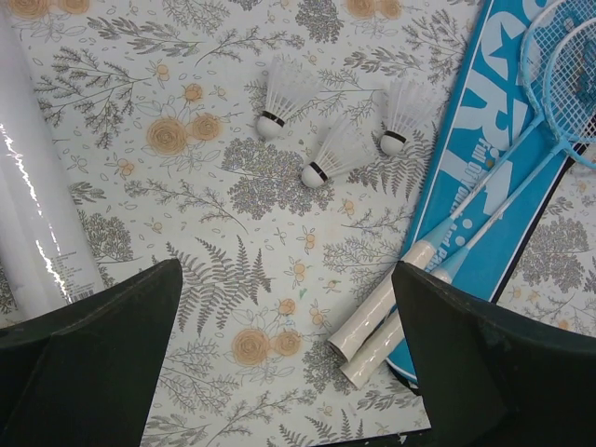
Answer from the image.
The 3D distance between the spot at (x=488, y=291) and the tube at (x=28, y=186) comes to 19.2 inches.
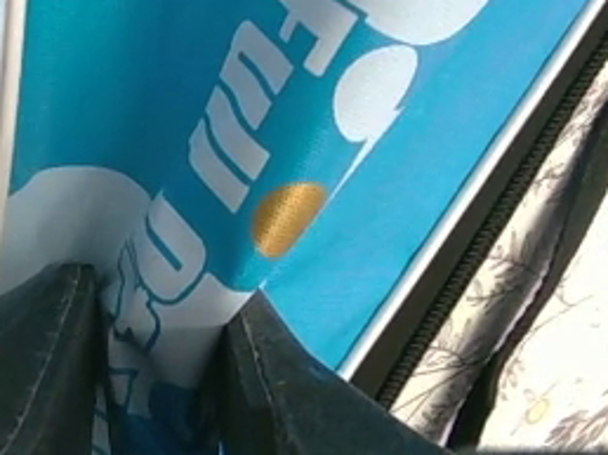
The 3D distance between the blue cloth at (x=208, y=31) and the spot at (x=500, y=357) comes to 6.6 inches.
